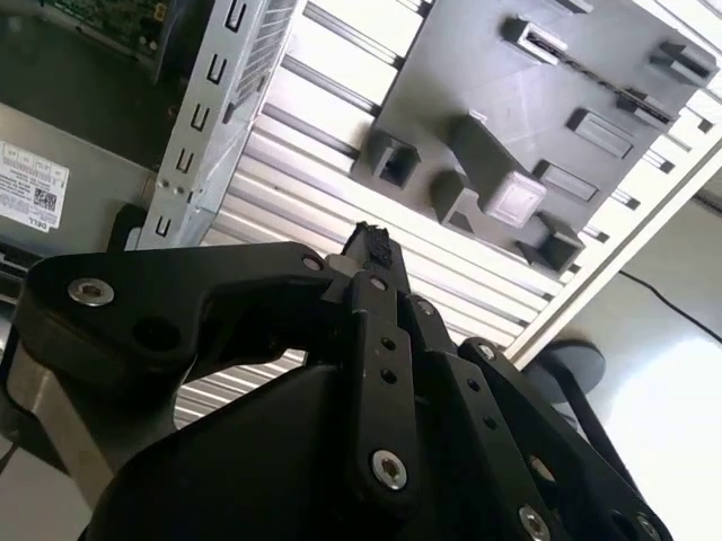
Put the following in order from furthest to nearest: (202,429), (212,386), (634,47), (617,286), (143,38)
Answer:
(617,286), (212,386), (634,47), (143,38), (202,429)

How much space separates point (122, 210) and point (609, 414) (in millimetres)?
1999

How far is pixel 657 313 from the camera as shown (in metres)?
1.500

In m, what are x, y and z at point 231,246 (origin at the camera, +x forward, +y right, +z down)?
(0.101, -0.029, -0.005)

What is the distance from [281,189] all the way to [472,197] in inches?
6.58

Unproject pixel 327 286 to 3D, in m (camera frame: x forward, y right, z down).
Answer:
(0.113, -0.008, 0.004)

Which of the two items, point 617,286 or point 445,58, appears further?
point 617,286

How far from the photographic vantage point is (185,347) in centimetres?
7.0

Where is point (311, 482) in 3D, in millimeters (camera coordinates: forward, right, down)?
(63, -7, 31)

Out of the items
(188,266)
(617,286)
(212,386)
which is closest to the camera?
(188,266)

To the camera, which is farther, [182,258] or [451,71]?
[451,71]

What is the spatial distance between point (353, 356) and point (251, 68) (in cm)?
17.7

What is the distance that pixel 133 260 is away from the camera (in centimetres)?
8.1

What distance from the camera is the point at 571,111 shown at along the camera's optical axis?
1.157ft

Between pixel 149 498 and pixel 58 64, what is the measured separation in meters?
0.298

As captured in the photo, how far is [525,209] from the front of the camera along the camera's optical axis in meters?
0.248

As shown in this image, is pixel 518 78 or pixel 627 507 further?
pixel 518 78

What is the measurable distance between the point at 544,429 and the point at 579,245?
32.3 centimetres

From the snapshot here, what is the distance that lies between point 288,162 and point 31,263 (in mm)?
202

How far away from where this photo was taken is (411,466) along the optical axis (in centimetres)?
6.5

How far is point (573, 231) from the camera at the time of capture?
0.396 metres

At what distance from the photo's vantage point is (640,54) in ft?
1.085

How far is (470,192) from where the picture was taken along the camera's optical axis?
13.89 inches
